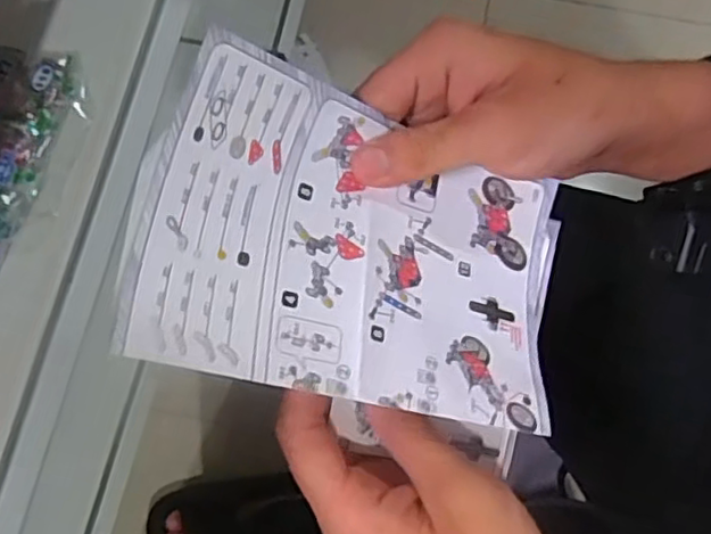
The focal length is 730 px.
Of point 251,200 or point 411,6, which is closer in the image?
point 251,200

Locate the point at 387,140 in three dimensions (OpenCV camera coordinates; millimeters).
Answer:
(12, -49, 283)

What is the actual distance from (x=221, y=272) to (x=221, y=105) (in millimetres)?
58

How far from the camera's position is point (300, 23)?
3.986 ft

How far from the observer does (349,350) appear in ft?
0.860

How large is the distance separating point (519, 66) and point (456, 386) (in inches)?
4.87

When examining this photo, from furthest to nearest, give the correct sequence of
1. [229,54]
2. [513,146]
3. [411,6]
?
1. [411,6]
2. [513,146]
3. [229,54]

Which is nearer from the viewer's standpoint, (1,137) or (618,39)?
(1,137)

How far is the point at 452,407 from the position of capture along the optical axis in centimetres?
27.1

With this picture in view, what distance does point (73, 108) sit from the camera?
680 mm

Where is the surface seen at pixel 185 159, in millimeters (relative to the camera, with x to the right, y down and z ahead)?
(-58, -36, 248)

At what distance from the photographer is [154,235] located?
244 millimetres

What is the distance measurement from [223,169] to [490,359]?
12.9cm

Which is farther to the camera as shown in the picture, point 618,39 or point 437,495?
point 618,39

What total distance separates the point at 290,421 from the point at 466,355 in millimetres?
74

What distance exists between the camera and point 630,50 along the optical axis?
4.151 feet

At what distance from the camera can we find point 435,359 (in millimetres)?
278

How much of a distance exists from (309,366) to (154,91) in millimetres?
666

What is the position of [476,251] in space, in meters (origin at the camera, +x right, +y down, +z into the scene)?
(0.051, -0.007, 0.309)

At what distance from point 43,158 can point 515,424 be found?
0.542m

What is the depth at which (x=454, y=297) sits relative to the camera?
11.67 inches

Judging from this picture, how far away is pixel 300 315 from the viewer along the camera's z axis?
0.260 metres

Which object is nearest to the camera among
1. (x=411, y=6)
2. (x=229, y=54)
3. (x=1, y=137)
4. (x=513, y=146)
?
(x=229, y=54)
